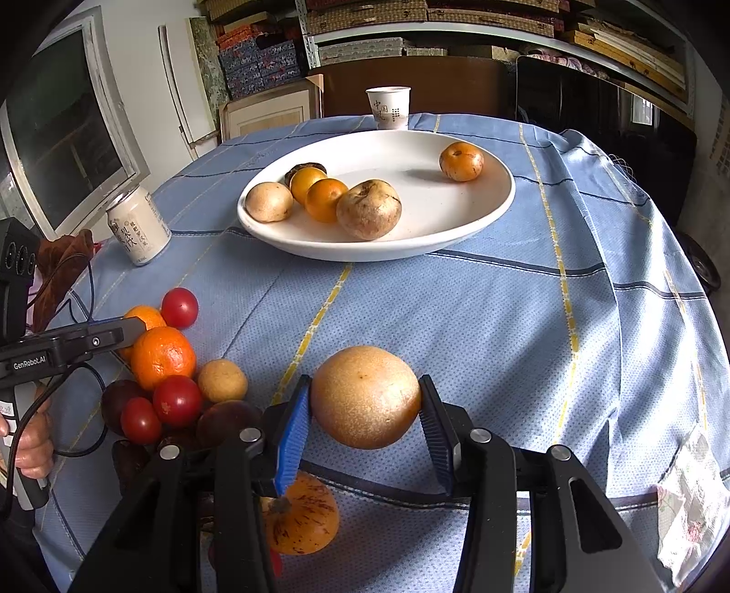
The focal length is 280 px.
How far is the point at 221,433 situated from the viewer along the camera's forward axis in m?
0.10

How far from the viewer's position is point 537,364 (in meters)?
0.13

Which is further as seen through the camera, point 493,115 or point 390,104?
point 493,115

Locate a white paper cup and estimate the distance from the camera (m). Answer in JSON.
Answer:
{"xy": [389, 107], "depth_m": 0.360}

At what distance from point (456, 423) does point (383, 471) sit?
0.175 ft

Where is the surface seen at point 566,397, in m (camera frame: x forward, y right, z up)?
(0.109, 0.099, -0.043)

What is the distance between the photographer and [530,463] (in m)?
0.07

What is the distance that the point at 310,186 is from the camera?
21.4 centimetres

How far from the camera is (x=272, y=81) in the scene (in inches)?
42.21

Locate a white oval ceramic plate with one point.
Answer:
(456, 219)

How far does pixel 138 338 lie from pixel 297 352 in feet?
0.36

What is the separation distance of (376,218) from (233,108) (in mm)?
1602

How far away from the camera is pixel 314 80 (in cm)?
95.0

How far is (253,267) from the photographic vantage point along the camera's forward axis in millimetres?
217

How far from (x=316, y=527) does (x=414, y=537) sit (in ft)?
0.13

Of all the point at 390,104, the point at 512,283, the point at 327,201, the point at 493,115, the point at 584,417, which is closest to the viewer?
the point at 584,417

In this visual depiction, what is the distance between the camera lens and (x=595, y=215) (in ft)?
0.70

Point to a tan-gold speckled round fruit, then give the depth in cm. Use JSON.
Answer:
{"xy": [365, 397], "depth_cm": 9.9}

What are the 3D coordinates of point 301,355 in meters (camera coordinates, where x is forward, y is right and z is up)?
(0.161, -0.038, -0.026)
